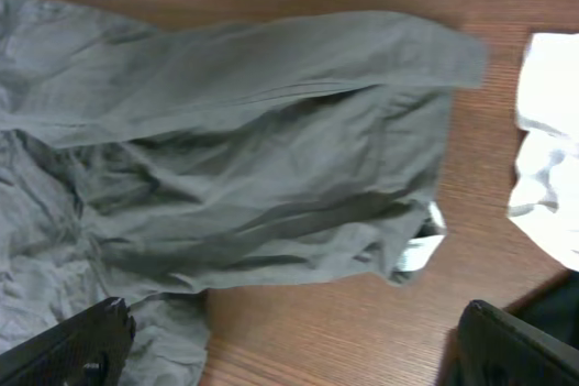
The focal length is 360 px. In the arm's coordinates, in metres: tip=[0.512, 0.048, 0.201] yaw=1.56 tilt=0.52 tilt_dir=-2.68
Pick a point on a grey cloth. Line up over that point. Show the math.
Grey cloth: pixel (179, 164)
Spot straight below the gripper: (356, 241)
Error right in the picture ≈ -0.164 m
Error up in the picture ≈ 0.063 m
Picture right, in the arm's axes = (cos(yaw), sin(yaw)) = (cos(1.56), sin(1.56)) = (0.011, 1.000)
Picture up, in the arm's axes = (-sin(yaw), cos(yaw)) = (-1.000, 0.011)
Move = error right × picture right + error up × picture up = -0.164 × (0.011, 1.000) + 0.063 × (-1.000, 0.011) = (-0.065, -0.163) m
Goal = tip + move = (0.512, 0.048) + (-0.065, -0.163) = (0.447, -0.115) m
Distance to move = √((-0.065)² + (-0.163)²) = 0.175 m
Lined up before the move (within 0.02 m)? 0.175 ≥ 0.02, so no
